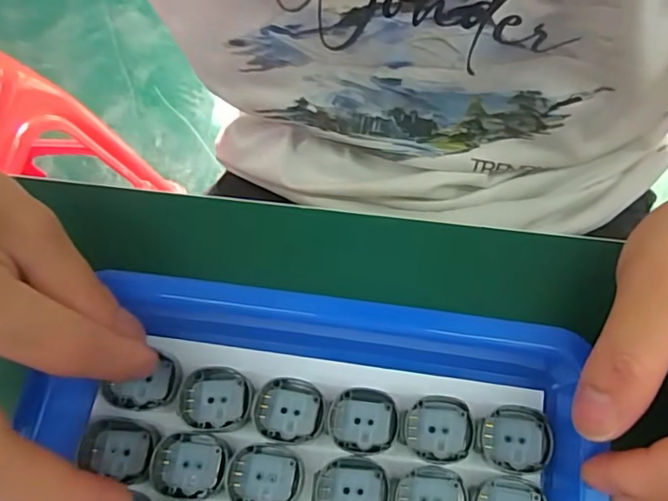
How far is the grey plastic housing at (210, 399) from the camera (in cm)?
21.2
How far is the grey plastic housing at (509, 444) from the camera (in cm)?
20.2
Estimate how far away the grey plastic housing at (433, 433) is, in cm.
20.5
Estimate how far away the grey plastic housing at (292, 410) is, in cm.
20.9
